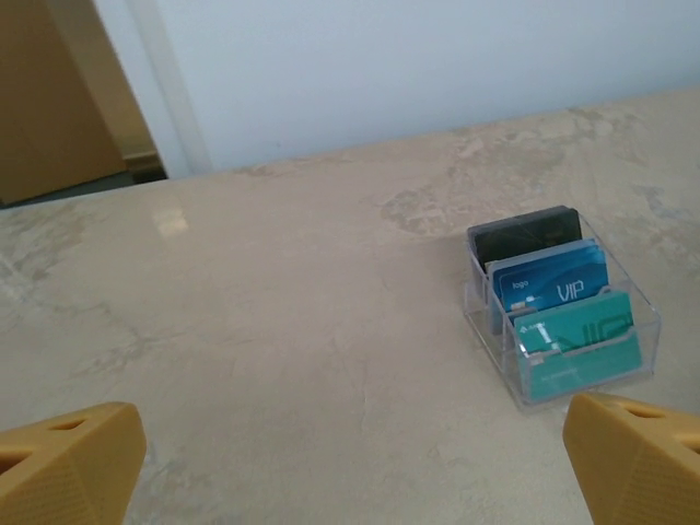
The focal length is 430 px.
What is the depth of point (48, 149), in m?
1.84
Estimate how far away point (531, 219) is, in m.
0.33
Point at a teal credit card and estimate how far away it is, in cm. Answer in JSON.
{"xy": [570, 327], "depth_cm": 29.5}
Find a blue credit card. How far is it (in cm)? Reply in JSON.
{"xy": [550, 278], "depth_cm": 31.0}
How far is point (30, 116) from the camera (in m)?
1.73
